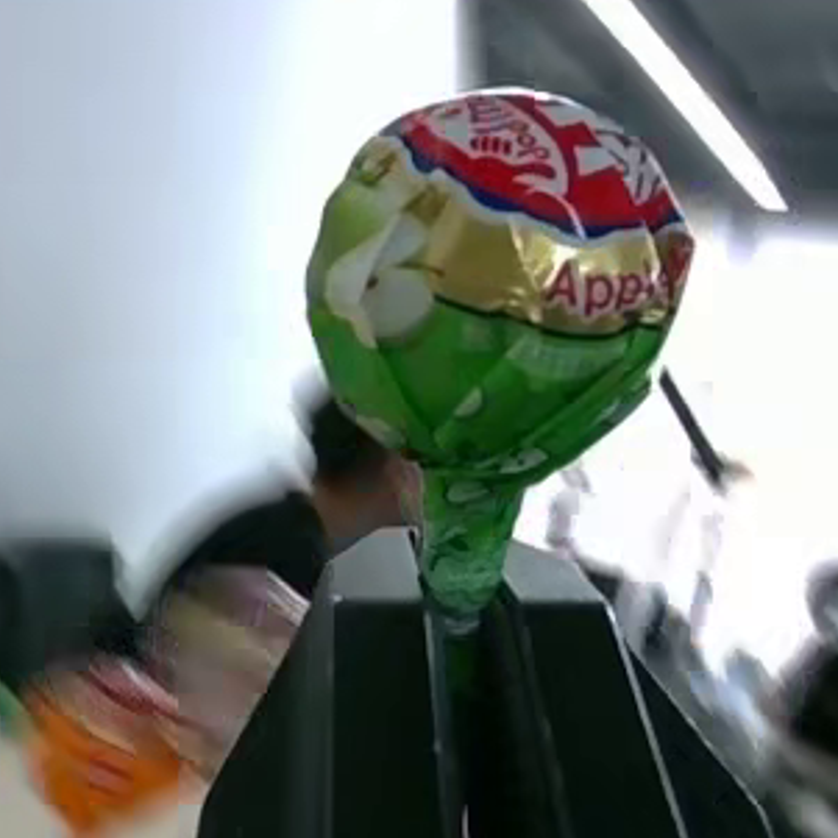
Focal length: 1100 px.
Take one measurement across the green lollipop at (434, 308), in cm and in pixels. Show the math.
Actual span ≈ 2.6 cm
Endpoints: (320, 224), (605, 434)
Apparent span = √((605 - 320)² + (434 - 224)²) = 354 px
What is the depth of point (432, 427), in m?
0.07
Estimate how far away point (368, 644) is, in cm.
7.2
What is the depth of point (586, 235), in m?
0.07
